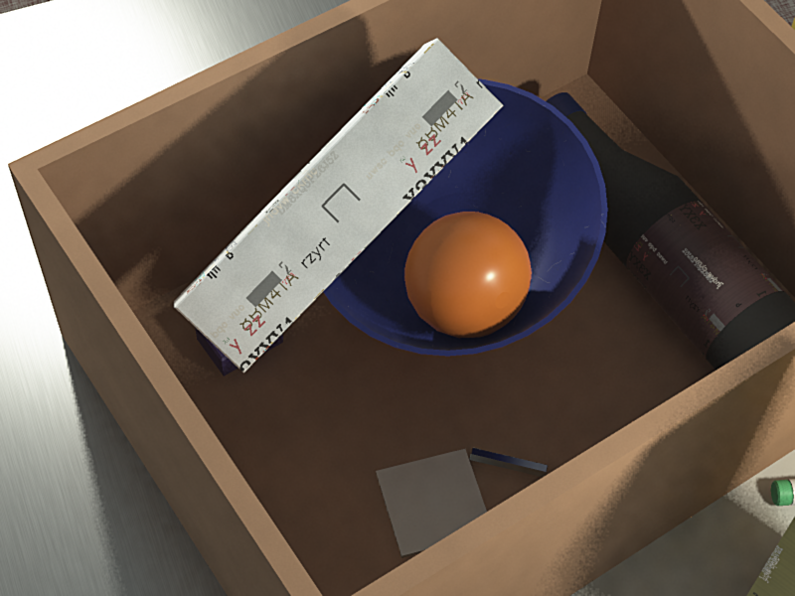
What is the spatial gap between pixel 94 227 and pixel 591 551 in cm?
32.0

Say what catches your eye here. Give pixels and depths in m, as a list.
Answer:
- box (337, 205): 0.782 m

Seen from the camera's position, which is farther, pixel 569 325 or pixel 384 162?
pixel 569 325

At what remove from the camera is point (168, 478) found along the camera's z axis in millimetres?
823

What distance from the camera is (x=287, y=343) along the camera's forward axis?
3.032ft

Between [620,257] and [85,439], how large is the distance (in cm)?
33.5

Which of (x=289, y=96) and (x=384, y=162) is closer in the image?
(x=384, y=162)

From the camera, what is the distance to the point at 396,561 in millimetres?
853

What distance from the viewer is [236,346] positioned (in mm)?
780

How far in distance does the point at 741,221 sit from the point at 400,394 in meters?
0.242

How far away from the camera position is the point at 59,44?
1046 mm

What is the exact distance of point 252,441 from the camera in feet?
2.918

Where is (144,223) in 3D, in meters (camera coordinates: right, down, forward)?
(-0.143, -0.042, 0.871)

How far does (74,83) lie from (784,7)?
1.163 meters

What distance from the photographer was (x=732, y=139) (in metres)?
0.926

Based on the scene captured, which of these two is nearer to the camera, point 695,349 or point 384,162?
point 384,162

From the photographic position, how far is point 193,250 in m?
0.922

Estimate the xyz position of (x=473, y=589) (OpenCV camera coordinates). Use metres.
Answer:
(0.036, 0.137, 0.727)
